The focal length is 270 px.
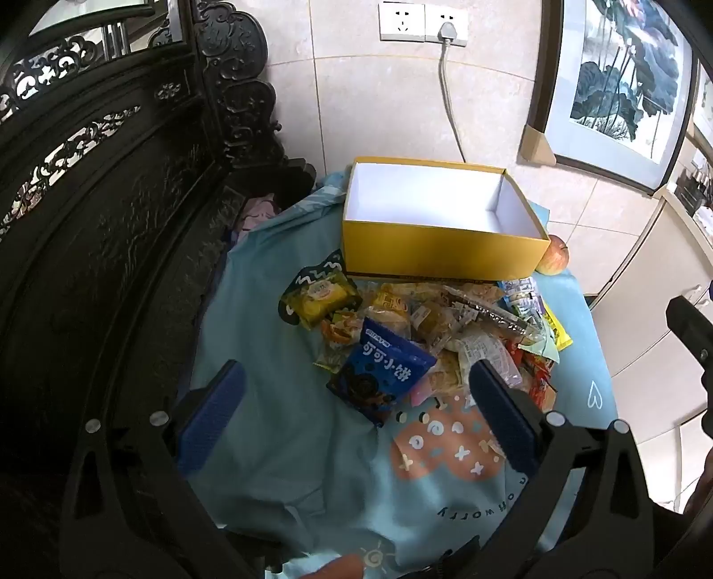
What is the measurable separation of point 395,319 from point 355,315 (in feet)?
0.184

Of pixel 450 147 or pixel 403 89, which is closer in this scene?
pixel 403 89

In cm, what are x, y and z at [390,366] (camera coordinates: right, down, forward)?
(3.8, 9.2, 29.5)

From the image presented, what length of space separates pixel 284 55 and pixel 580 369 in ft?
2.567

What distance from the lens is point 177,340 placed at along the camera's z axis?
1.036 feet

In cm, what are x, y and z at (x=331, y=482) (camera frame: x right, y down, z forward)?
(-2.9, 23.4, 26.0)

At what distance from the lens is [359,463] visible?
0.907ft

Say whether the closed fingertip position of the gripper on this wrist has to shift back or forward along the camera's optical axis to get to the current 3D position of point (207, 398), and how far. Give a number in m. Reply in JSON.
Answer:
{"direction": "back", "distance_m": 0.056}

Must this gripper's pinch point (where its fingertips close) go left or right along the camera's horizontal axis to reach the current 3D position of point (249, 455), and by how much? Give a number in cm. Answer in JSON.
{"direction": "left", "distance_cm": 13.3}

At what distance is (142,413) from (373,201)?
0.570 metres

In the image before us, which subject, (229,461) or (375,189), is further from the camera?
(375,189)

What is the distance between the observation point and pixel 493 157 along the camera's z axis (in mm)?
551

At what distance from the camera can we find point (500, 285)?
0.417 meters

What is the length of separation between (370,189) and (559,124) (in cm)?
48.8

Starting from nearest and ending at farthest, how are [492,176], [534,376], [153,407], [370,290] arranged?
[153,407]
[534,376]
[370,290]
[492,176]

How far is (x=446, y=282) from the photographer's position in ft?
1.402

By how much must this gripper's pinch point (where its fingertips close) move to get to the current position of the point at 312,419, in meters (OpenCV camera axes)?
(-0.055, 0.137, 0.185)

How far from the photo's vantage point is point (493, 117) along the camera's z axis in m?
0.472

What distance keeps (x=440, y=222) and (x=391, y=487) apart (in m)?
0.486

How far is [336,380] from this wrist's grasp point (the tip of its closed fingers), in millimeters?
215

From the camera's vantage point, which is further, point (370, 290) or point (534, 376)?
point (370, 290)

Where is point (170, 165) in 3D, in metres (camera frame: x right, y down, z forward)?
(-0.293, -0.189, 0.333)

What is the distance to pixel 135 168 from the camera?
255 millimetres

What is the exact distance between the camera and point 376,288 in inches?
17.02

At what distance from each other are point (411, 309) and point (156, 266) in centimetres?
37.8

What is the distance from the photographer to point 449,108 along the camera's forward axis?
471 millimetres

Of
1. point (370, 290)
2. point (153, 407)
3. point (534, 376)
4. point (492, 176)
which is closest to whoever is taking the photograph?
point (153, 407)
